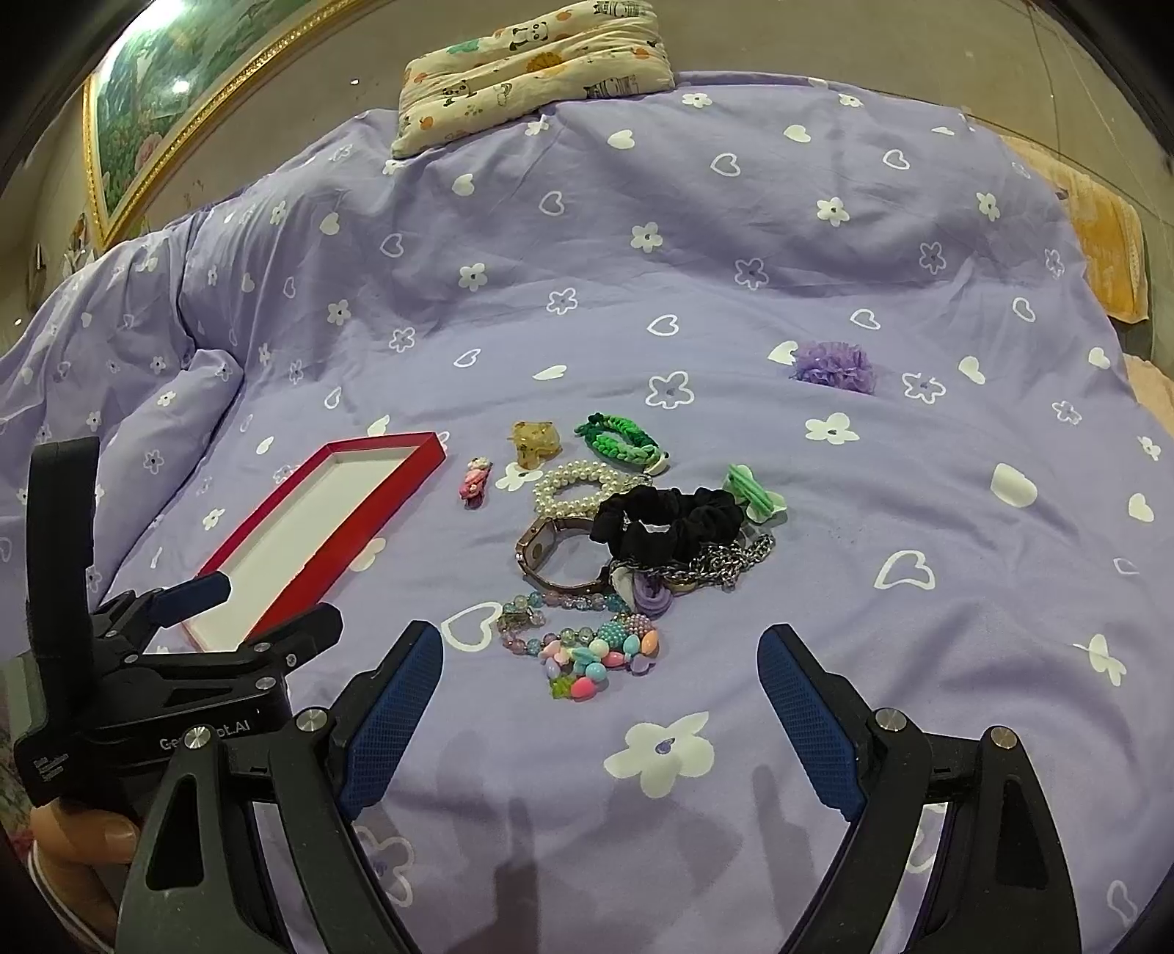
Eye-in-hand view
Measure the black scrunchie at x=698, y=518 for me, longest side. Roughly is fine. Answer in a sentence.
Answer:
Judging from the image, the black scrunchie at x=698, y=518 is about 8 centimeters long.
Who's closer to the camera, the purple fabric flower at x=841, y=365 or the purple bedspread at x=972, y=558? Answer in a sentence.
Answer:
Of the two, the purple fabric flower at x=841, y=365 and the purple bedspread at x=972, y=558, the one nearest the camera is the purple bedspread.
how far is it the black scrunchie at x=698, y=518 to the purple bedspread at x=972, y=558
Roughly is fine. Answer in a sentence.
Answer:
Going straight from the black scrunchie at x=698, y=518 to the purple bedspread at x=972, y=558 covers 17 centimeters.
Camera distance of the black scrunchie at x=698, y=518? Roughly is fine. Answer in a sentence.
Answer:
Relative to the camera, the black scrunchie at x=698, y=518 sits at a depth of 25 centimeters.
